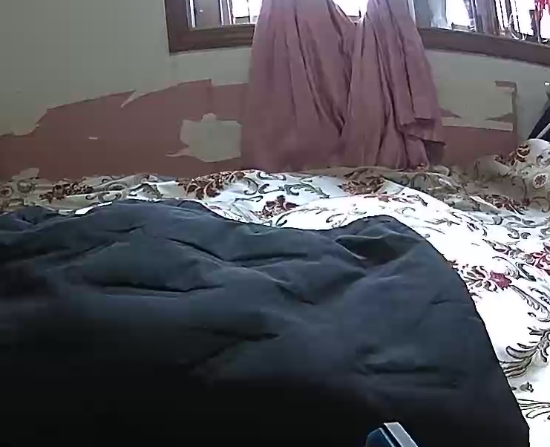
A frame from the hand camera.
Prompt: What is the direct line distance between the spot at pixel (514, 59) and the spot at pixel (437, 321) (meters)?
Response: The distance from the spot at pixel (514, 59) to the spot at pixel (437, 321) is 1.56m.

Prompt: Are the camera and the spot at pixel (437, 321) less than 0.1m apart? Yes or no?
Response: No.

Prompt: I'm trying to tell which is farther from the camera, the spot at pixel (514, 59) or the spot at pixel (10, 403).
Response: Of the spot at pixel (514, 59) and the spot at pixel (10, 403), the one with the larger depth is the spot at pixel (514, 59).

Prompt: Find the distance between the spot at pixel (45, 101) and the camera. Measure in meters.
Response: The image puts the spot at pixel (45, 101) at a depth of 1.55m.

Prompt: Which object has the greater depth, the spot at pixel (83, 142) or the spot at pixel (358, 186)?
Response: In terms of distance to the camera, between the spot at pixel (83, 142) and the spot at pixel (358, 186) the larger belongs to the spot at pixel (83, 142).

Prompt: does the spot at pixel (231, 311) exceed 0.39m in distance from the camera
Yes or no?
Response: No.

